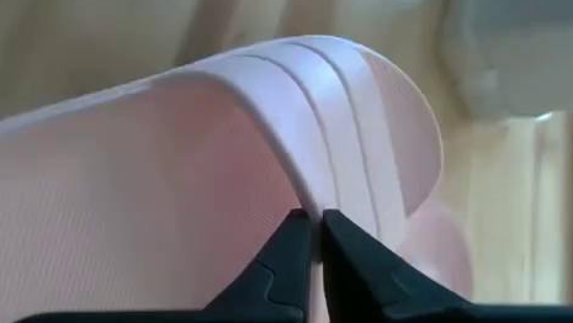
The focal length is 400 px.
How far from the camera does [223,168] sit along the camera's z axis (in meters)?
0.158

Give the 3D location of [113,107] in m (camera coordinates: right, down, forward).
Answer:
(-0.066, -0.020, 0.152)

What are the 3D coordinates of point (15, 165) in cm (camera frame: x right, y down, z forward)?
(-9.2, 0.1, 13.3)

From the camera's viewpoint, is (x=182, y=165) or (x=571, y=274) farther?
(x=571, y=274)

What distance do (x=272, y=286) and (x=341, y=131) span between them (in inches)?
3.08

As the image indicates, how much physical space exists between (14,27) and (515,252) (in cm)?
34.8

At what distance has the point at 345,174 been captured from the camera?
0.132 metres

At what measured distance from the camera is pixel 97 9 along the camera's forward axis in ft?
0.518

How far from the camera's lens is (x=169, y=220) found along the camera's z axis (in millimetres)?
158

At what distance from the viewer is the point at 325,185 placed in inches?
4.67

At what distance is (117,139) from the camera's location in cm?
15.2

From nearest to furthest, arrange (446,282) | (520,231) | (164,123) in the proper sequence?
(164,123), (446,282), (520,231)

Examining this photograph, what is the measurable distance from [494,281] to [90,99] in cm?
28.9

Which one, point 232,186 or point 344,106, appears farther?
point 232,186

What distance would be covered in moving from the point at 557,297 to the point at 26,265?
390 mm

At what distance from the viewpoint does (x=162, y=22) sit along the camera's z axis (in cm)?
17.2

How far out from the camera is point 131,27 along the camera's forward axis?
0.165 m

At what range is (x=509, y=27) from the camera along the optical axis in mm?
261

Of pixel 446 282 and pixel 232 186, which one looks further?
pixel 446 282

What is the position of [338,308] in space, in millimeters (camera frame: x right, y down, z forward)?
(11, 31, 83)

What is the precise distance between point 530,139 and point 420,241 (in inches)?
7.17

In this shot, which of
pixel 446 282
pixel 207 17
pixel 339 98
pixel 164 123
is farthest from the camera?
pixel 446 282

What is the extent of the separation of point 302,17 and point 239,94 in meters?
0.127
